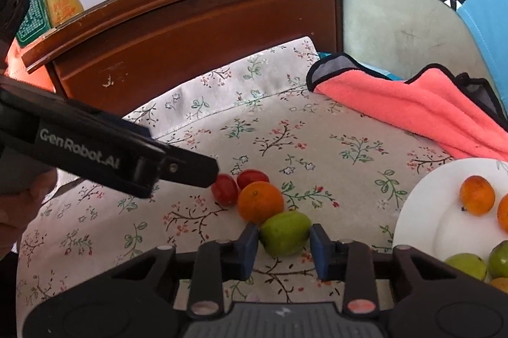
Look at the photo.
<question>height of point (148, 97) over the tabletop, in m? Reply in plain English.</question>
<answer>Measured up from the tabletop, point (148, 97) is at 0.034 metres.</answer>
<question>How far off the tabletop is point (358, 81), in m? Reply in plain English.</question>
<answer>Relative to the tabletop, the height of point (358, 81) is 0.033 metres.</answer>
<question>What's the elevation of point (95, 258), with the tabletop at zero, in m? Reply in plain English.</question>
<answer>Relative to the tabletop, the height of point (95, 258) is 0.000 metres.</answer>
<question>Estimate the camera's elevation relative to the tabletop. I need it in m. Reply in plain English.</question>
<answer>The camera is 0.163 metres above the tabletop.</answer>
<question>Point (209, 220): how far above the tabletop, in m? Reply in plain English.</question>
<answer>Relative to the tabletop, the height of point (209, 220) is 0.000 metres.</answer>
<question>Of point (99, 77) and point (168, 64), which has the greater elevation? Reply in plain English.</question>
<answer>The one that's higher is point (99, 77).</answer>
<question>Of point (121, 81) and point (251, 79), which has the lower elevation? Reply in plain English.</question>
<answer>The one that's lower is point (251, 79).</answer>
